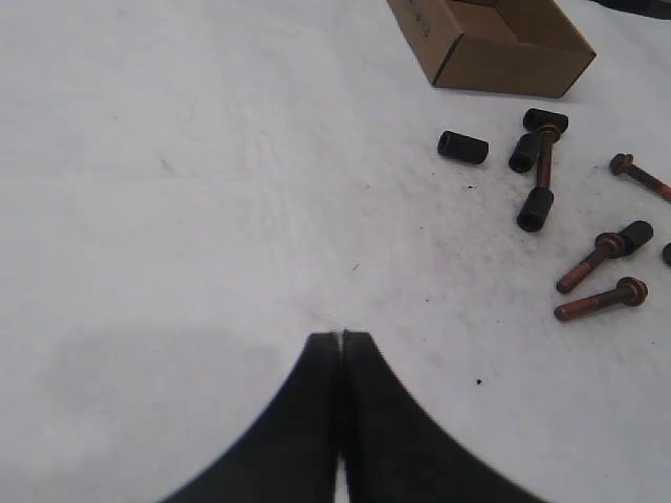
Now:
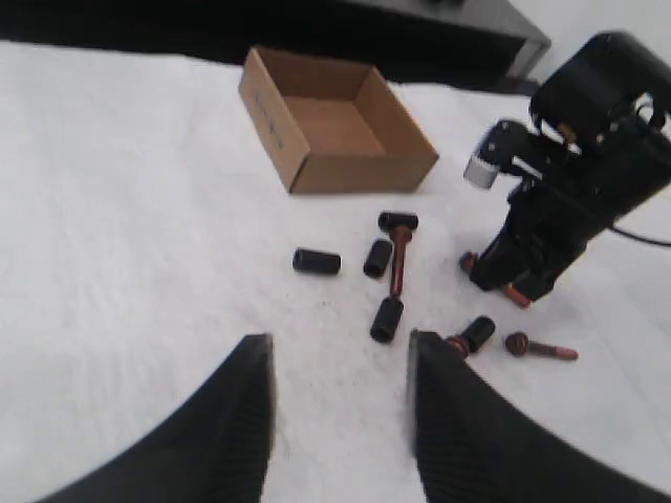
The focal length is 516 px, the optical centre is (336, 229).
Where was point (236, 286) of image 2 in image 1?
[384, 160]
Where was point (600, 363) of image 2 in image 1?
out of view
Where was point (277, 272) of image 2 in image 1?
[422, 153]
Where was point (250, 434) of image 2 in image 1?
on the gripper
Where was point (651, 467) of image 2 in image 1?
out of view
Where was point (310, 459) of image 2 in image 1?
[459, 317]
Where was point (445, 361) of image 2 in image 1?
on the gripper
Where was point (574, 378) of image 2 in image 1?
out of view
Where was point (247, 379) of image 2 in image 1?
on the gripper
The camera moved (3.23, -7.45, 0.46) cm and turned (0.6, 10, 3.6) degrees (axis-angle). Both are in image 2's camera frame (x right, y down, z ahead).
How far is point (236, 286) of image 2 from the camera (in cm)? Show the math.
In image 1: (384, 160)
Lens distortion: small
Corrected for the turn = (384, 160) rotated by (-0.6, -10, -3.6) degrees = (290, 165)
Parallax in y = 165 - 286 = -121 px
Pixels from centre = 165 - 229 = -64 px
Depth = (focal length * move down - pixels from centre * move ahead) / parallax = (516 * (-7.45) - (-64) * 0.46) / (-121) = (-3844.2 - (-29.44)) / (-121) = -3814.76 / (-121) = 31.5 cm
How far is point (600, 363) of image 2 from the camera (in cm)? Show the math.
In image 1: out of view, so can't triangulate
Depth: about 41.1 cm
